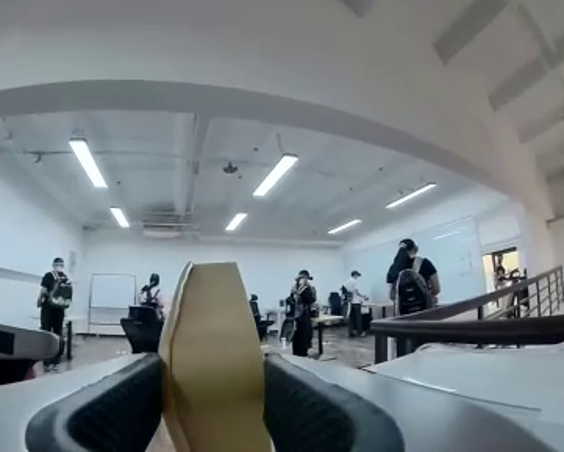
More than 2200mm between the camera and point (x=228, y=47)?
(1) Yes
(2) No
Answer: 2
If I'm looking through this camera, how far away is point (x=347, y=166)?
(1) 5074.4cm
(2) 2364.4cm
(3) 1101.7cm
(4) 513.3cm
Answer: 4
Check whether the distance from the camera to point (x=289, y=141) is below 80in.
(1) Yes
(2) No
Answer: 2
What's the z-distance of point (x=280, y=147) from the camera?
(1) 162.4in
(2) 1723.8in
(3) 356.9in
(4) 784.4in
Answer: 1
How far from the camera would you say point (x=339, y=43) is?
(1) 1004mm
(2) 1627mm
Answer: 2
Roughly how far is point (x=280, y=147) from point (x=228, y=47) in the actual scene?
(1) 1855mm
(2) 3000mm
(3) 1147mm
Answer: 2
